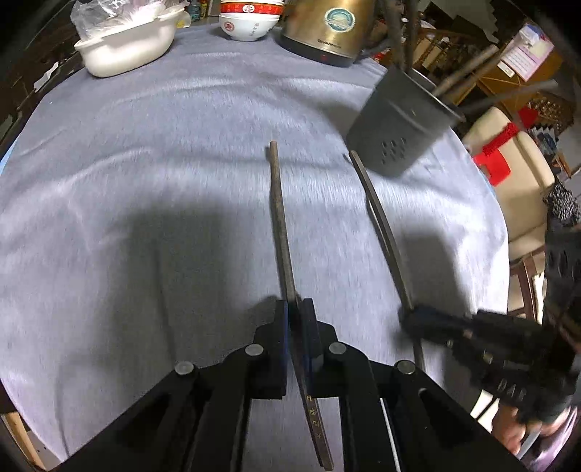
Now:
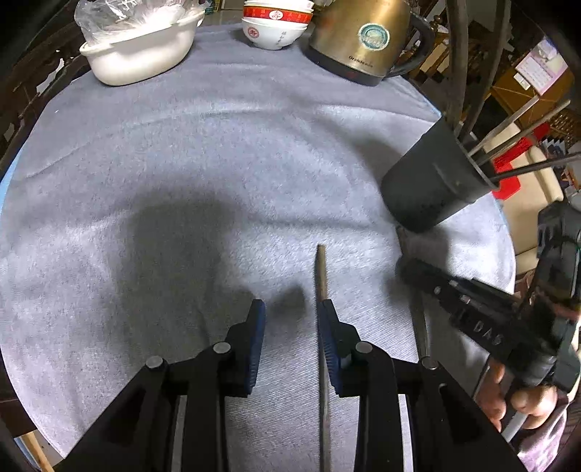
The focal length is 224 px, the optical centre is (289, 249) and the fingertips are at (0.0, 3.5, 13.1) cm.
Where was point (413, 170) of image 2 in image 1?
[374, 115]
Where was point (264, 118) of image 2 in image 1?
[233, 90]
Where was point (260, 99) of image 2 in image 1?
[231, 76]
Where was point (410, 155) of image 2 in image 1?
[368, 104]
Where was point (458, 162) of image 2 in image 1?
[411, 93]
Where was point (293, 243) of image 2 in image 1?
[251, 177]
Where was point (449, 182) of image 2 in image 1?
[406, 114]
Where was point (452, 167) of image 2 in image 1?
[407, 100]
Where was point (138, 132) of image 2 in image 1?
[122, 107]
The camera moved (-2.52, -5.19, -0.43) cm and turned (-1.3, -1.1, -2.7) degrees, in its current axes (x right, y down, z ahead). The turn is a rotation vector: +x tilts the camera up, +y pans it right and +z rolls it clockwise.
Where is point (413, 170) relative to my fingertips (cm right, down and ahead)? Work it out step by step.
In image 1: (374, 115)
Lens distortion: too large to triangulate
Estimated depth ~ 15.8 cm
Right of the camera ~ 10.4 cm
Down from the camera ~ -6.7 cm
From the fingertips = (right, down, depth) - fingertips = (10.4, -6.7, 15.8) - (0.0, 3.5, 13.1) = (10.4, -10.2, 2.7) cm
Between the fingers? no
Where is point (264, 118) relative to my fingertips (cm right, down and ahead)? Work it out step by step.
In image 1: (233, 90)
Lens distortion: too large to triangulate
Estimated depth ~ 19.6 cm
Right of the camera ~ -2.5 cm
Down from the camera ~ -13.1 cm
From the fingertips = (right, down, depth) - fingertips = (-2.5, -13.1, 19.6) - (0.0, 3.5, 13.1) = (-2.5, -16.6, 6.5) cm
Between the fingers? no
